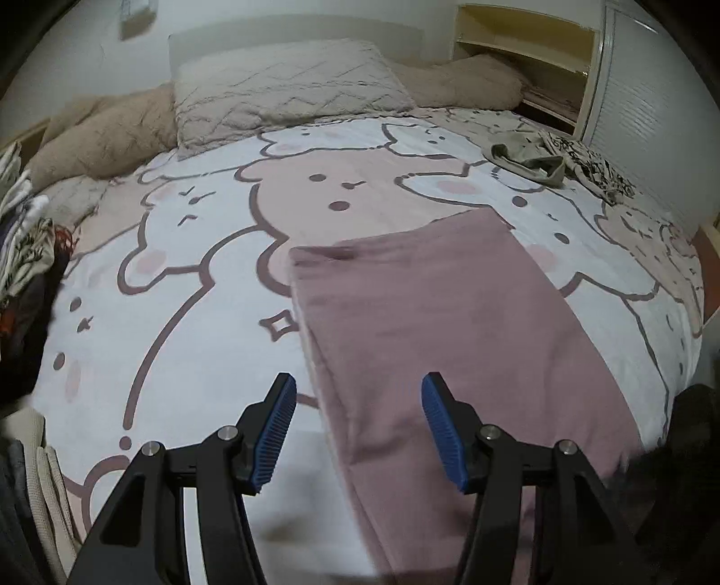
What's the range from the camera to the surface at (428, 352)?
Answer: 178 mm or so.
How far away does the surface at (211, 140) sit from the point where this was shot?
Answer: The camera is 460 mm from the surface at (211, 140).
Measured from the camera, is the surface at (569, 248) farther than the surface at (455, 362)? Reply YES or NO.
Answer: YES
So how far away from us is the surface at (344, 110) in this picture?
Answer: 565 mm or so.
